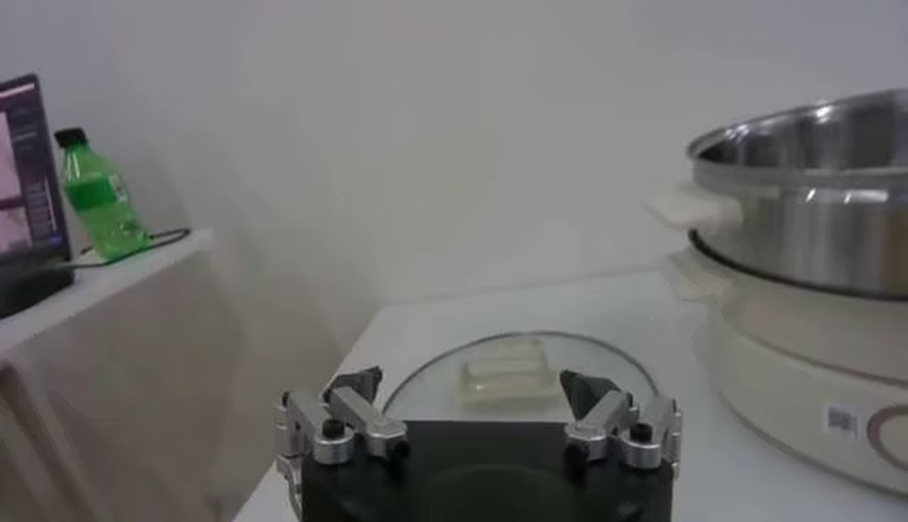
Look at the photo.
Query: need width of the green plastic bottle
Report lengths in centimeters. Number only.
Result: 6.5
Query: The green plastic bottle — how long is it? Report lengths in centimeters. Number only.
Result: 16.3
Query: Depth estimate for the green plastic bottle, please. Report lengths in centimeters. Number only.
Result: 57.4
